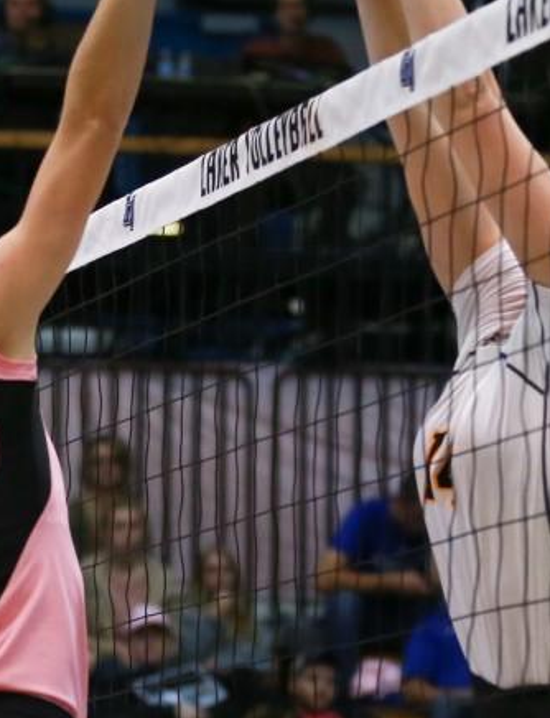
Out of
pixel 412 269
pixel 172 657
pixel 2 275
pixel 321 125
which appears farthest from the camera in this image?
pixel 412 269

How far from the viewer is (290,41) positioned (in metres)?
22.9

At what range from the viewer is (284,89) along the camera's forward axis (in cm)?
1958

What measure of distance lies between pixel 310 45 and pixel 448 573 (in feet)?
54.5

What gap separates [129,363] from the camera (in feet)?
51.8

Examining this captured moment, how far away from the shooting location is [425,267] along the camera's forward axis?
18.3 metres

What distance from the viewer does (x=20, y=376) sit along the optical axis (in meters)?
5.75

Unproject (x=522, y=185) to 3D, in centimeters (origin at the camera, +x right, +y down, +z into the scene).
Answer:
(34, -24, 592)

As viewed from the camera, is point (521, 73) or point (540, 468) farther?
point (521, 73)

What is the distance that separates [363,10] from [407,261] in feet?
38.5

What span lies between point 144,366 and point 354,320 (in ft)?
31.1

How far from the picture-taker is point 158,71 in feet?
68.2

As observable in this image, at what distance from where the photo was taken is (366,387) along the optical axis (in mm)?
18382

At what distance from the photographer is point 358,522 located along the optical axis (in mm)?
17209

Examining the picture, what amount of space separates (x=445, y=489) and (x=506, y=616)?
0.28 m

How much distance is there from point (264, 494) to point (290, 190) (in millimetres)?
1480

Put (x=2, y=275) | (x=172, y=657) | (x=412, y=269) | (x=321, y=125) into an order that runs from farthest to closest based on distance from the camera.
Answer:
(x=412, y=269) > (x=172, y=657) > (x=321, y=125) > (x=2, y=275)

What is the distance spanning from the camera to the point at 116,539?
15.9 metres

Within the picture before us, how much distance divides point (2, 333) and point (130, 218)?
7.07 feet

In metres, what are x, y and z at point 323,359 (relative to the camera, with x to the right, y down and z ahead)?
(0.21, 0.00, 18.43)

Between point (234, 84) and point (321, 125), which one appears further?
point (234, 84)

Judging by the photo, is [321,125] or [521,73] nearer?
[321,125]

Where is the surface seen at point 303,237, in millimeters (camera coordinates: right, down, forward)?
(118, -493, 17479)
